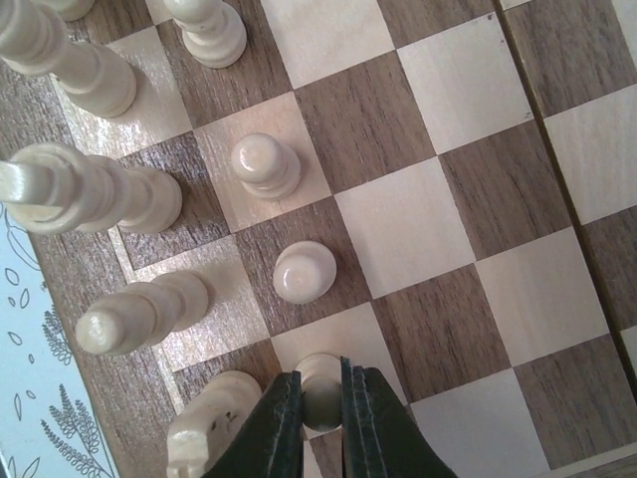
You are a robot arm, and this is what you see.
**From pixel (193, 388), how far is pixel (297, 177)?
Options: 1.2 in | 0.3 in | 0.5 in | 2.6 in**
2.6 in

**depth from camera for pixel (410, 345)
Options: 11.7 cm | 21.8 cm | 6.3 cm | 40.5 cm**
11.7 cm

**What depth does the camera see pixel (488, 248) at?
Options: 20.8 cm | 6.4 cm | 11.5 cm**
11.5 cm

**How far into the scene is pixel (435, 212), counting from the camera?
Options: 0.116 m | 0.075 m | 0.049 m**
0.116 m

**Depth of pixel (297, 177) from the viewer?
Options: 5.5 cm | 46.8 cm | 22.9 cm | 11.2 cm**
11.2 cm

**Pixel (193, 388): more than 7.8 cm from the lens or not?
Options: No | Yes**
Yes

